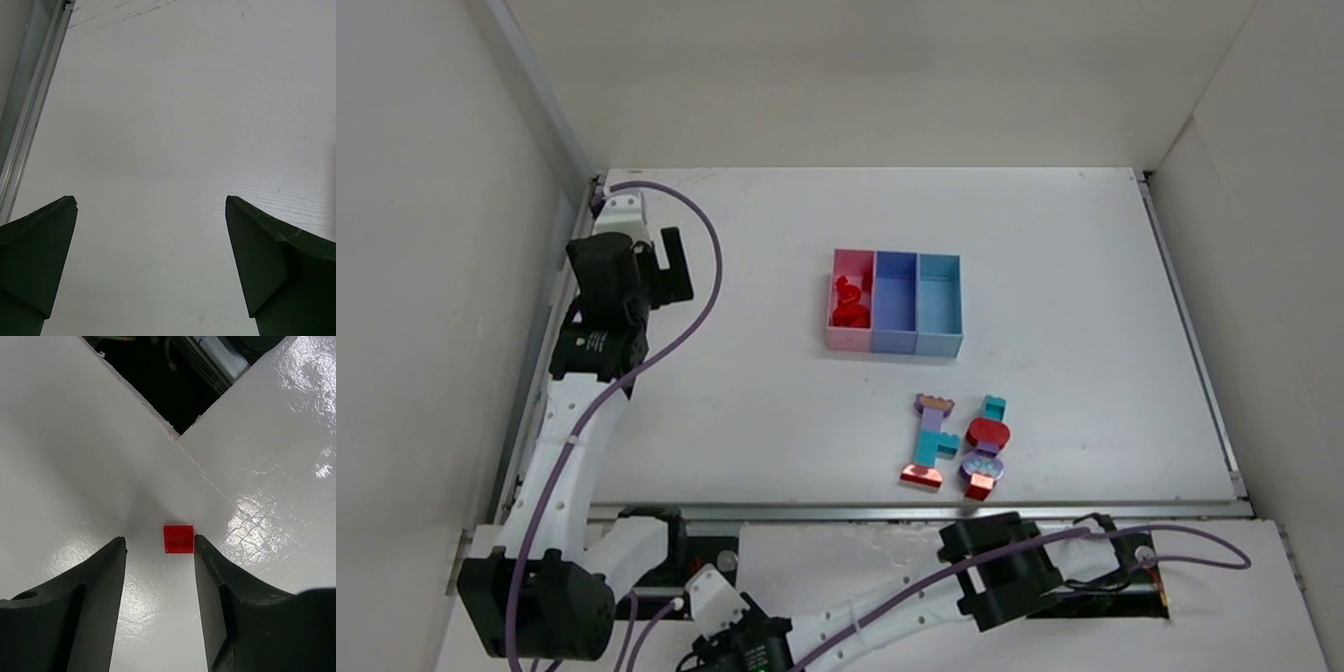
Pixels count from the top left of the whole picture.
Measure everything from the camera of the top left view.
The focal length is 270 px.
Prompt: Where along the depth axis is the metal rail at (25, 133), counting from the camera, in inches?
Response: Roughly 17.6in.

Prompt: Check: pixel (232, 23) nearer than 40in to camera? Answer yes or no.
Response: Yes.

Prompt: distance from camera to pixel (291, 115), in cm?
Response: Roughly 41.6cm.

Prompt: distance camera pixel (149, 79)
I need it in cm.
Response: Roughly 43.6cm.

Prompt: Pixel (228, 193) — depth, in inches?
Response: Roughly 15.1in.

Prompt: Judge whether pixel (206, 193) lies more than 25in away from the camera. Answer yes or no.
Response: No.

